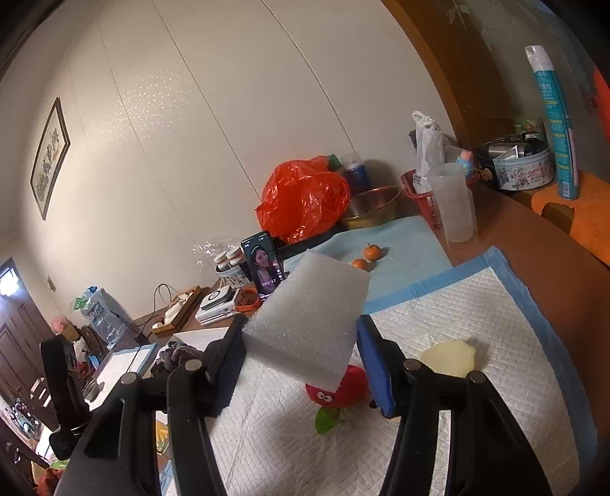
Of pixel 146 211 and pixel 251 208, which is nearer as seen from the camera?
pixel 251 208

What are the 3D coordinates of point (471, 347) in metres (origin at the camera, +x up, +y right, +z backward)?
(-0.100, 0.189, -0.199)

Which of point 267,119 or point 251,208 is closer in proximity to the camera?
point 267,119

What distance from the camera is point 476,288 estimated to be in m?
0.281

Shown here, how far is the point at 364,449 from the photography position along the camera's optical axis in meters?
0.182

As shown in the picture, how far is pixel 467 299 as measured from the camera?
10.92 inches

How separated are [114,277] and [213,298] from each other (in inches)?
49.59

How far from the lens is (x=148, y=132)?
2.523 ft

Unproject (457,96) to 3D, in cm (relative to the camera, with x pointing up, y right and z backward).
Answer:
(50.8, 48.8, -48.6)

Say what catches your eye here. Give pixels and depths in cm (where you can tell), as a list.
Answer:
- white foam block [309,321]: 11.8 cm
- brass bowl [370,206]
- yellow sponge [450,359]: 19.7 cm
- red plush ball [343,387]
- clear jug [454,202]

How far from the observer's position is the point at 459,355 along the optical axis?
195 mm

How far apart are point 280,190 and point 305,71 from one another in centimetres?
45.9

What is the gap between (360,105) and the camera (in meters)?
0.657

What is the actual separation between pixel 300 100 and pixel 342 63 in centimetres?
20.6

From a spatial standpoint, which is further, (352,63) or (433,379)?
(352,63)

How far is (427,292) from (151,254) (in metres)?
1.271

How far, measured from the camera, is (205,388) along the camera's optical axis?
66mm

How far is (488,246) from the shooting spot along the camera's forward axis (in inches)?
12.93
